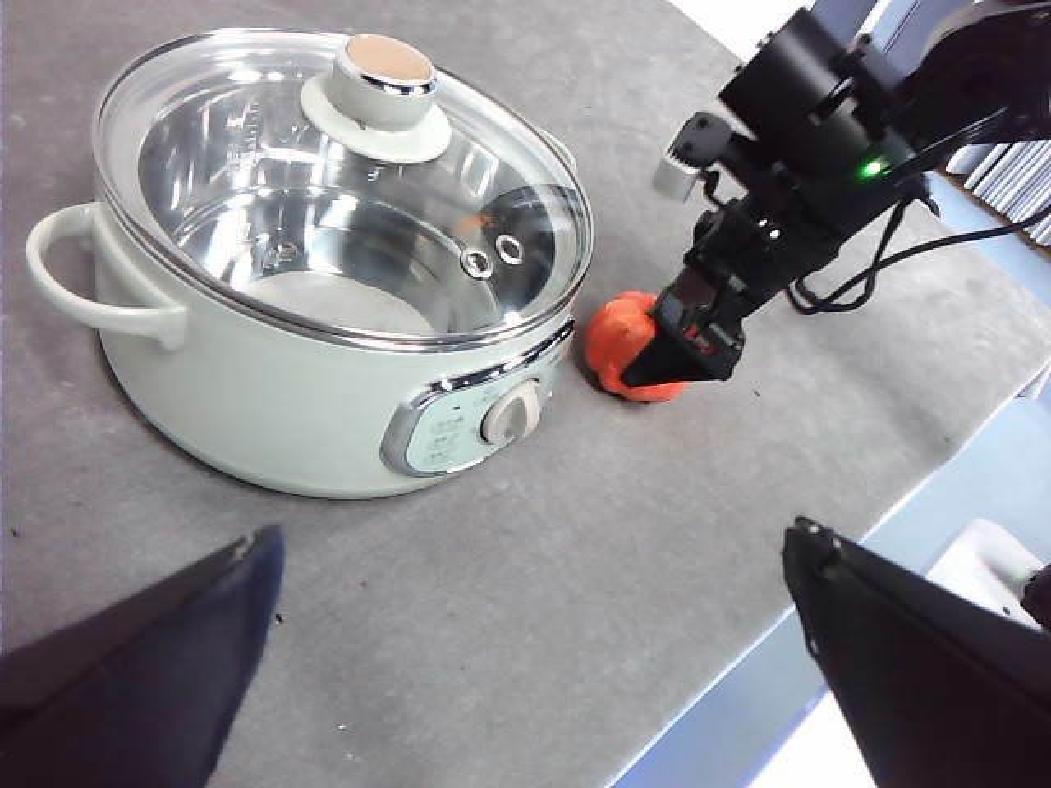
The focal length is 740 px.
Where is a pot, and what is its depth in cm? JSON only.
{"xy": [340, 245], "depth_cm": 49.2}
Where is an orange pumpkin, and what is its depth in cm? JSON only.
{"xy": [621, 329], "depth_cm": 50.2}
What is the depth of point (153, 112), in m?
0.36
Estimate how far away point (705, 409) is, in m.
0.56
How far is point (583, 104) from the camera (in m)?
0.82
